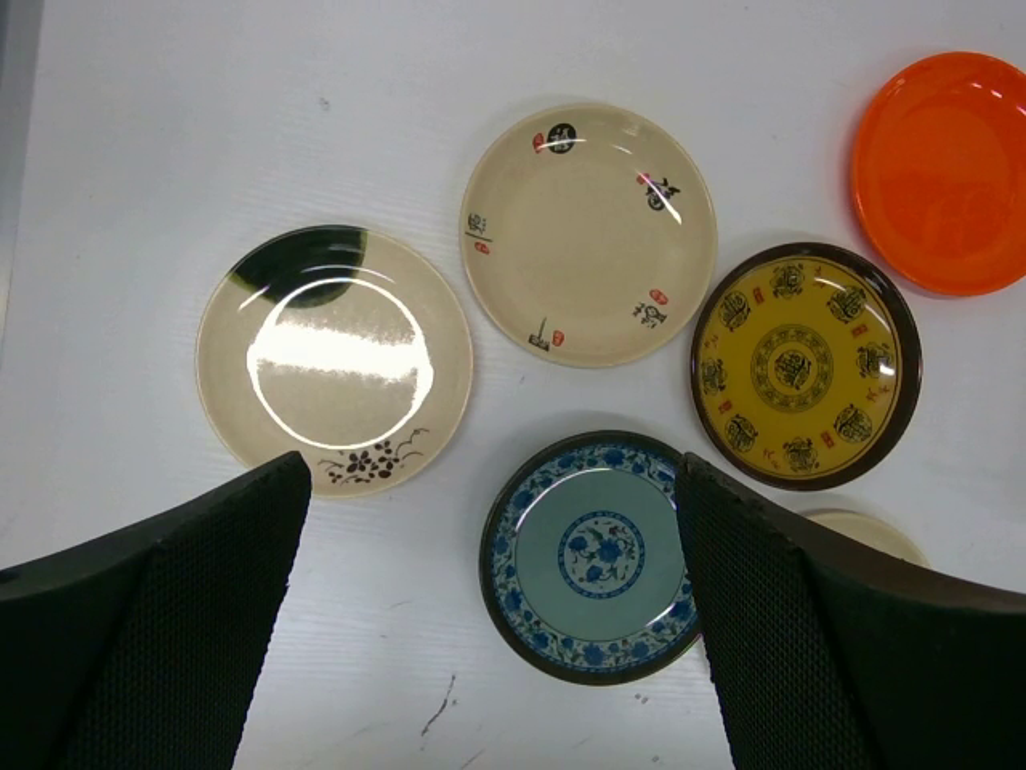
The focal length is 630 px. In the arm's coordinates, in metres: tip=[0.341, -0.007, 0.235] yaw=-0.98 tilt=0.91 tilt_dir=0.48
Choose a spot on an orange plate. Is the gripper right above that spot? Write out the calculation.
Orange plate: at (938, 161)
Going straight down, the gripper lands at: (454, 426)
Offset right in the image ≈ 0.308 m
Offset up in the image ≈ 0.170 m
Image right, in the arm's axes = (cos(yaw), sin(yaw)) = (cos(-0.98), sin(-0.98)) = (0.557, -0.830)
Image up, in the arm's axes = (-sin(yaw), cos(yaw)) = (0.830, 0.557)
Move = offset right × image right + offset up × image up = 0.308 × (0.557, -0.830) + 0.170 × (0.830, 0.557) = (0.313, -0.161) m
New position = tip + move = (0.341, -0.007) + (0.313, -0.161) = (0.654, -0.168) m
Length of the move = √(0.313² + (-0.161)²) = 0.352 m
Lined up (within 0.02 m)? 0.352 ≥ 0.02, so no
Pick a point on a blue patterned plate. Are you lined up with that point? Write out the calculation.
Blue patterned plate: at (585, 586)
Going straight down, the gripper lands at: (454, 426)
Offset right in the image ≈ 0.080 m
Offset up in the image ≈ -0.097 m
Image right, in the arm's axes = (cos(yaw), sin(yaw)) = (cos(-0.98), sin(-0.98)) = (0.557, -0.830)
Image up, in the arm's axes = (-sin(yaw), cos(yaw)) = (0.830, 0.557)
Move = offset right × image right + offset up × image up = 0.080 × (0.557, -0.830) + (-0.097) × (0.830, 0.557) = (-0.036, -0.120) m
New position = tip + move = (0.341, -0.007) + (-0.036, -0.120) = (0.305, -0.127) m
Length of the move = √((-0.036)² + (-0.120)²) = 0.125 m
Lined up (within 0.02 m)? 0.125 ≥ 0.02, so no
